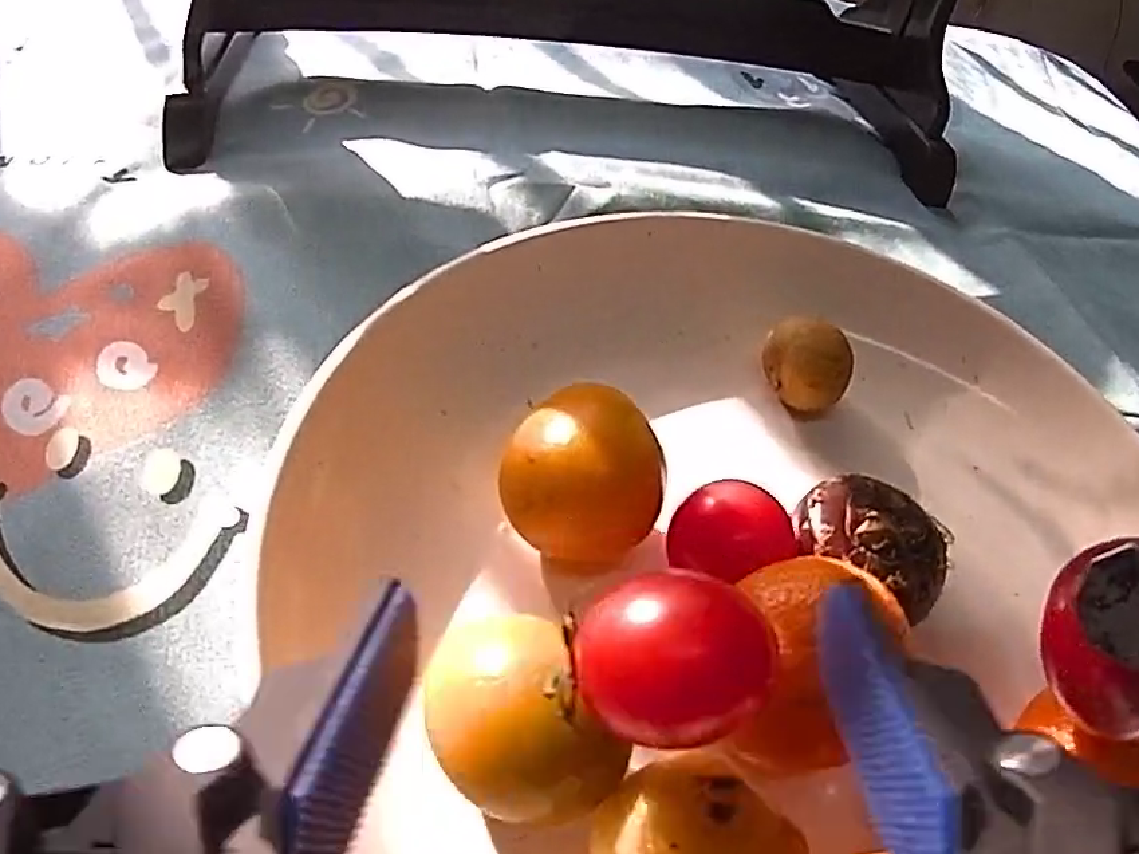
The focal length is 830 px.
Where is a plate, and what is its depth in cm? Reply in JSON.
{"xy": [1019, 388], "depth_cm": 25.0}
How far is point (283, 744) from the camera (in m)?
0.077
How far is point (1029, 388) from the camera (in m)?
0.248
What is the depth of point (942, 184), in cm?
37.7
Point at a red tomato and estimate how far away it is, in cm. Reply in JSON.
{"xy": [677, 658], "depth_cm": 12.2}
